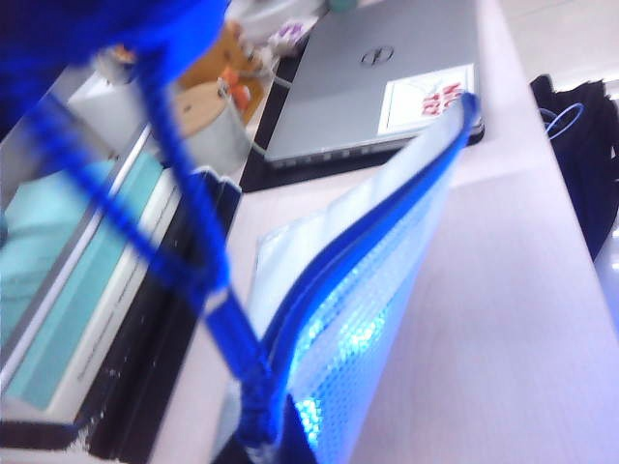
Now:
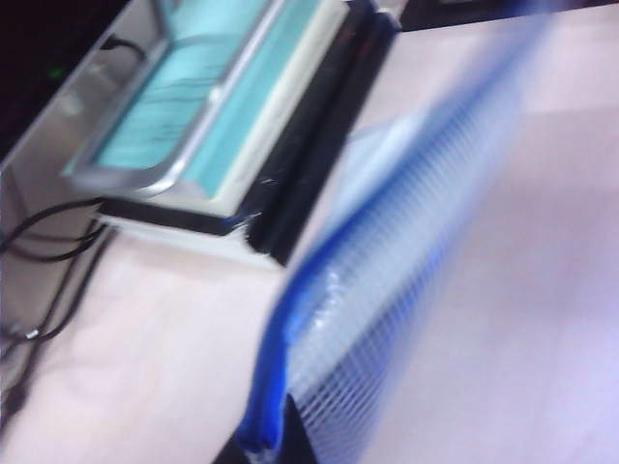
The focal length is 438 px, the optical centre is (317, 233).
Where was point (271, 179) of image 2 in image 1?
[114, 371]
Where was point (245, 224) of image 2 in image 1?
[85, 434]
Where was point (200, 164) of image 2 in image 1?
[25, 376]
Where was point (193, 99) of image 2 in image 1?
[23, 297]
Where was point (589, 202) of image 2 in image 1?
[418, 343]
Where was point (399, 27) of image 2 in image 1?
[240, 190]
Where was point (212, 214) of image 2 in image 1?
[50, 422]
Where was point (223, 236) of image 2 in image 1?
[62, 450]
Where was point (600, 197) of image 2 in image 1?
[426, 337]
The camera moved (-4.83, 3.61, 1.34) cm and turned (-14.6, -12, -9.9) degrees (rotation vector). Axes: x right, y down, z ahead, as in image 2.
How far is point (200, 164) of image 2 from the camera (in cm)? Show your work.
Same point in image 1: (25, 376)
Lens distortion: small
Without the rotation = (25, 376) rotated by (14.6, 12, 9.9) degrees = (142, 214)
Disparity in x = 142 - 200 = -58 px
Pixels from centre = 142 - 317 = -175 px
Depth = (focal length * move right - pixels from centre * move ahead) / disparity = (438 * (-4.83) - (-175) * 1.34) / (-58) = (-2115.54 - (-234.5)) / (-58) = -1881.04 / (-58) = 32.4 cm
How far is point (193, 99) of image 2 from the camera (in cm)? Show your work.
Same point in image 1: (23, 297)
Lens distortion: small
Without the rotation = (23, 297) rotated by (14.6, 12, 9.9) degrees = (143, 145)
Disparity in x = 143 - 193 = -50 px
Pixels from centre = 143 - 317 = -174 px
Depth = (focal length * move right - pixels from centre * move ahead) / disparity = (438 * (-4.83) - (-174) * 1.34) / (-50) = (-2115.54 - (-233.16)) / (-50) = -1882.38 / (-50) = 37.6 cm
